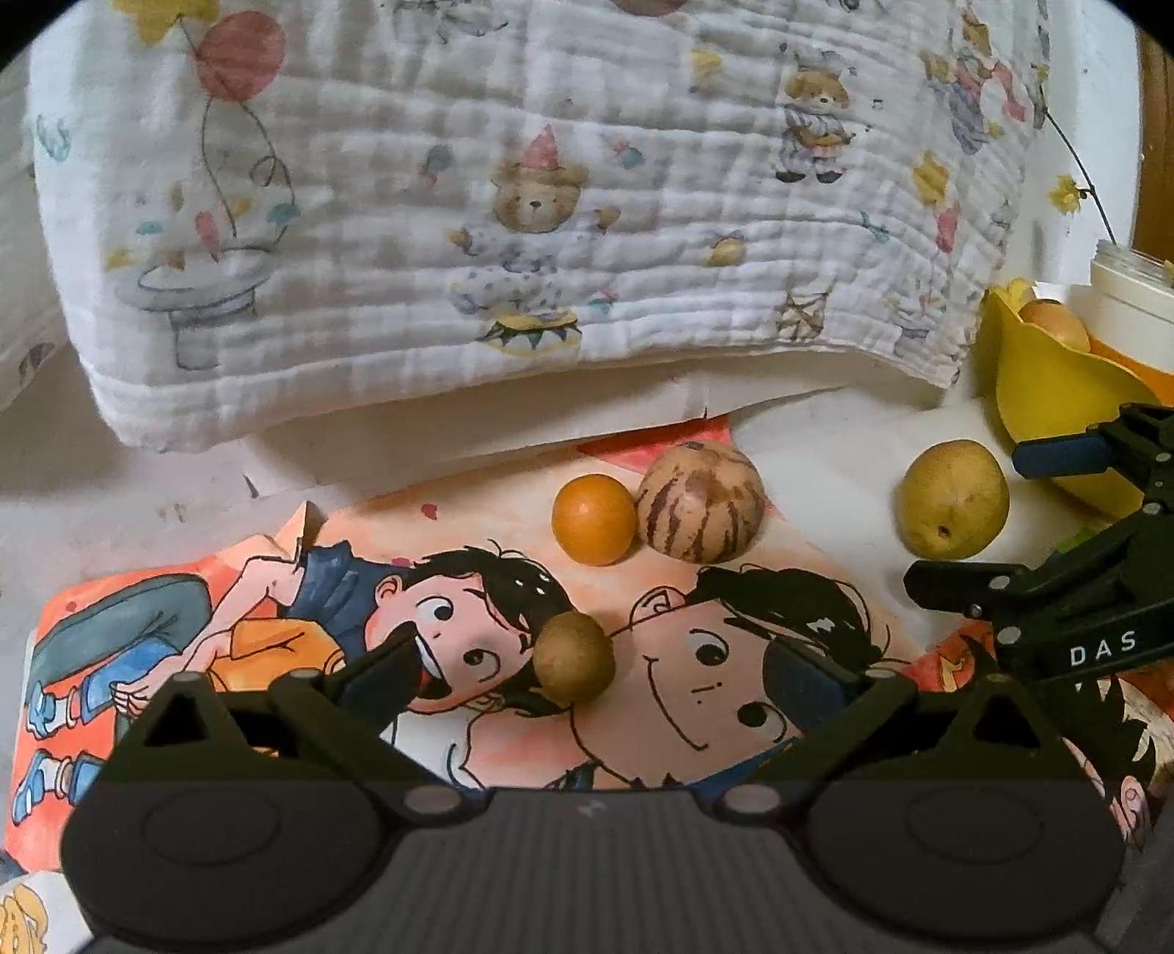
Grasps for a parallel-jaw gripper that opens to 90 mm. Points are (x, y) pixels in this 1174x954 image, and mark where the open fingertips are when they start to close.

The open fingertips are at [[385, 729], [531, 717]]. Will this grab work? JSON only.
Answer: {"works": false, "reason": "misses"}

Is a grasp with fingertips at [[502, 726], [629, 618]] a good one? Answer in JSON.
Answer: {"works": true}

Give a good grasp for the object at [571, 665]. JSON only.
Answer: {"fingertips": [[503, 673], [645, 665]]}

